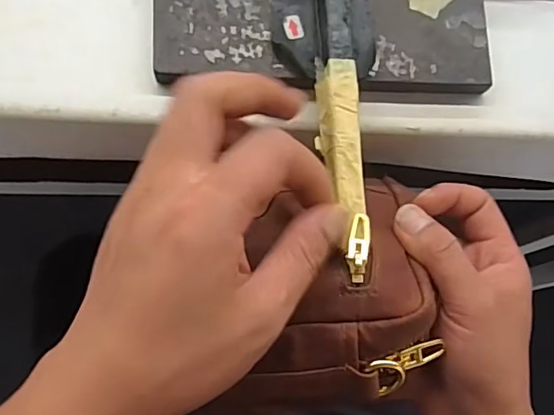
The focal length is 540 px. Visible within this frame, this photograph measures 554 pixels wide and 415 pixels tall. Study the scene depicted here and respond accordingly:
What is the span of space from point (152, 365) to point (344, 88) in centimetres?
15.2

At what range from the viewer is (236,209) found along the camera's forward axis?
0.194 meters

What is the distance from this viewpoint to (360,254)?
0.230 meters

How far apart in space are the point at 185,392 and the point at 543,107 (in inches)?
9.79

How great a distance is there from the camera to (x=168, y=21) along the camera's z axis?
287mm

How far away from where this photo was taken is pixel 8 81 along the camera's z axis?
0.282 m

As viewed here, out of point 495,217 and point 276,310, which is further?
point 495,217

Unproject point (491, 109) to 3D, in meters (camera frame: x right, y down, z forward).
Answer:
(0.122, -0.054, 0.300)

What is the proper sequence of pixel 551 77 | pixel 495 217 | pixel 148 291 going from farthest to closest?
pixel 551 77 → pixel 495 217 → pixel 148 291

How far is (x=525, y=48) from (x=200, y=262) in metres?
0.240

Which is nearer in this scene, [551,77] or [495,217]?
[495,217]

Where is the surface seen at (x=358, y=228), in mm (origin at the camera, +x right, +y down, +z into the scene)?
(37, 10, 237)

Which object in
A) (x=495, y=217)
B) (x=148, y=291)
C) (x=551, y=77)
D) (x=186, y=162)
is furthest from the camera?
(x=551, y=77)

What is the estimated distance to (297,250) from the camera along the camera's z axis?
8.43 inches

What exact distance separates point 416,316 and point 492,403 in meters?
0.062

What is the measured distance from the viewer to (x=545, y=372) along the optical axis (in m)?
1.722

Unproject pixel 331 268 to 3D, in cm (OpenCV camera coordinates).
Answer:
(2.5, 2.7, 23.3)

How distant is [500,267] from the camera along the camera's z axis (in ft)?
0.870

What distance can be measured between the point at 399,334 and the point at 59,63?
21.1 centimetres

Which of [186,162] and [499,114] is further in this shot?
[499,114]

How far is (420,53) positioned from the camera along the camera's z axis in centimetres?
29.4

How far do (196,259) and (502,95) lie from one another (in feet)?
0.694

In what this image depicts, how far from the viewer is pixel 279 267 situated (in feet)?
0.689
